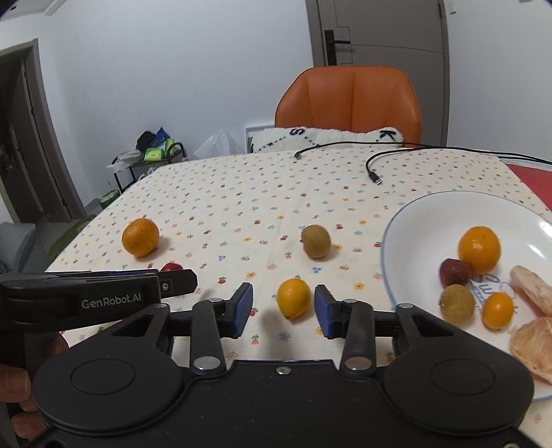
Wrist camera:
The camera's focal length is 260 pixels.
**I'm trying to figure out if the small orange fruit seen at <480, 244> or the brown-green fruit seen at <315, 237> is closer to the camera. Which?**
The small orange fruit.

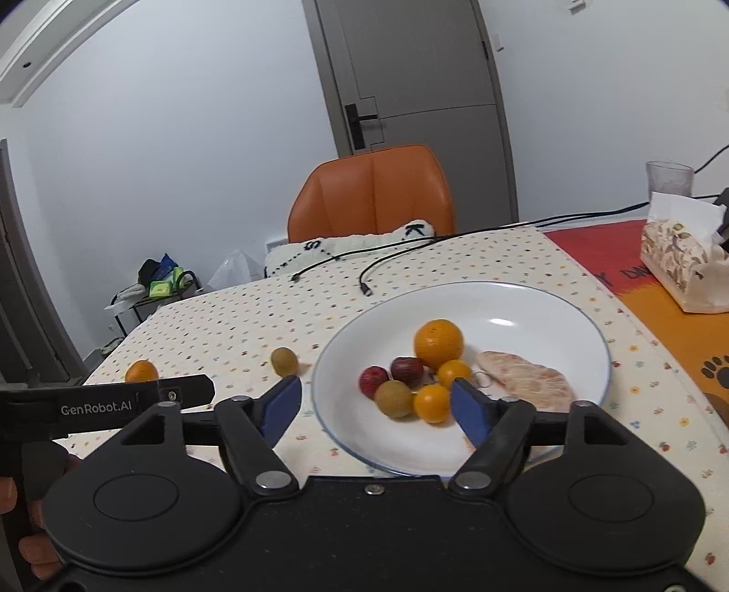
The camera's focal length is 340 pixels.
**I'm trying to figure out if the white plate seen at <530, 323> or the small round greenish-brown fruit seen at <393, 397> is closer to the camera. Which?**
The small round greenish-brown fruit.

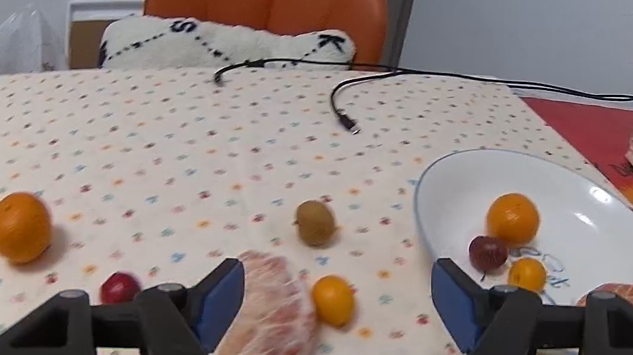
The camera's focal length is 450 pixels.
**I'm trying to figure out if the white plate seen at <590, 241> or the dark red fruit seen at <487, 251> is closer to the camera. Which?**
The dark red fruit.

